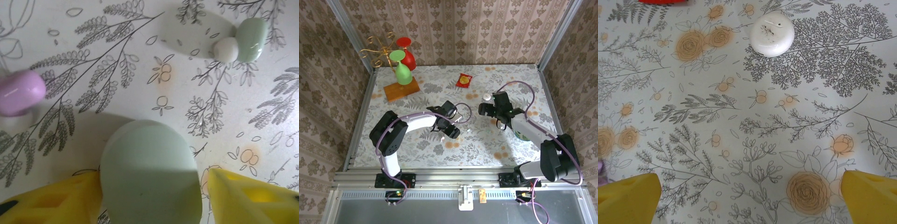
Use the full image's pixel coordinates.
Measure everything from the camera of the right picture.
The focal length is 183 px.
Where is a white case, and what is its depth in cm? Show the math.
Location: (773, 28)
Edge pixels: (762, 54), (782, 14)
Size in the image = √((782 − 762)² + (54 − 14)²) = 45 px
Physical size ≈ 4.7 cm
Distance from the camera = focal length × physical size / size in the image = 183 × 4.7 / 45 = 19.1 cm
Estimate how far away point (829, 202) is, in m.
0.165
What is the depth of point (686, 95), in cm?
22.3
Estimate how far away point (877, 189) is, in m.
0.070
